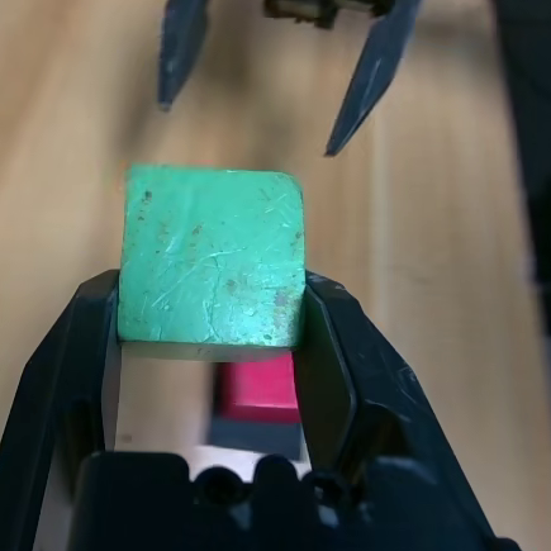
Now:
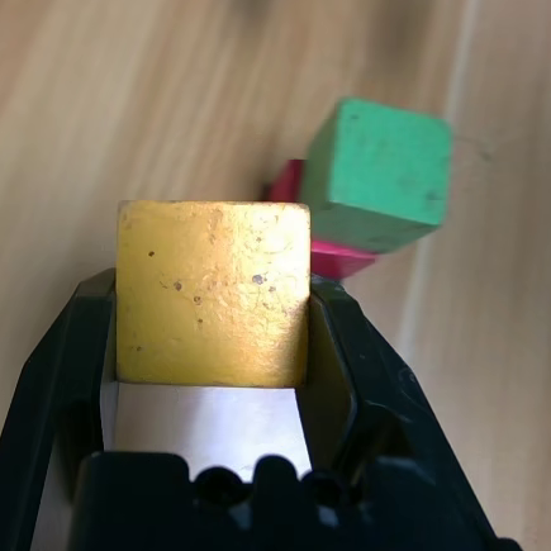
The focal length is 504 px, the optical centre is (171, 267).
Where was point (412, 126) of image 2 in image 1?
hidden
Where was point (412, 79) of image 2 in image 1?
[335, 218]
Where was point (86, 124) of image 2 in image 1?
[33, 298]
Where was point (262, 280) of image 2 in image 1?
moved
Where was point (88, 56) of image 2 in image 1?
[30, 232]
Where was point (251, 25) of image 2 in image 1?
hidden
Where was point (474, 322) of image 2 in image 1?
hidden
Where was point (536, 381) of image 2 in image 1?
[513, 509]
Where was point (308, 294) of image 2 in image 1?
on the gripper
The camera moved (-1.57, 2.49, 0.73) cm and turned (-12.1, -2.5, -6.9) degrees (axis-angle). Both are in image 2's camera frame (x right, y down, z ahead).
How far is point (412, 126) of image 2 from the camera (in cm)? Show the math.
In image 1: hidden, so can't triangulate
Estimated depth: about 17.2 cm
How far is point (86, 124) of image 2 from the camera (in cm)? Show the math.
In image 1: (33, 298)
Lens distortion: small
With the camera's turn undone = (33, 298) rotated by (12.1, 2.5, 6.9) degrees = (59, 176)
Disparity in y = 176 - 124 = 52 px
Pixels from centre = 176 - 267 = -91 px
Depth = (focal length * move down - pixels from centre * move ahead) / disparity = (504 * 2.49 - (-91) * 0.73) / 52 = (1254.96 - (-66.43)) / 52 = 1321.39 / 52 = 25.4 cm
